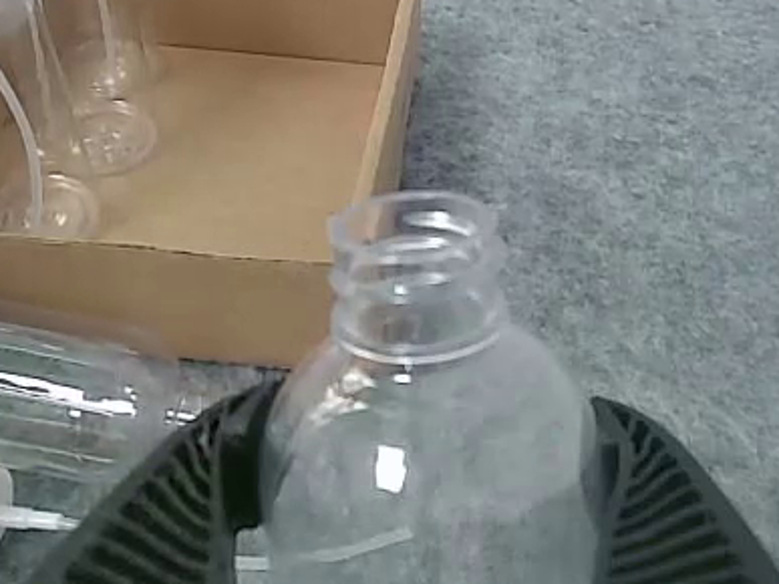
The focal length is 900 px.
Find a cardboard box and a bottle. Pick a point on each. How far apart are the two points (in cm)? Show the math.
Cardboard box: at (286, 41), depth ≈ 35.2 cm
Bottle: at (429, 444), depth ≈ 11.2 cm
Gap in the image plane ≈ 11.5 cm
Depth gap = 35.2 − 11.2 = 24.0 cm
Total distance = √(gap in the image plane² + depth gap²) = √(11.5² + 24.0²) = 26.6 cm
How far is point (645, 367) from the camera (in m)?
0.275
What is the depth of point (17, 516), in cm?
23.1
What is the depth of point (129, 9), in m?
0.316
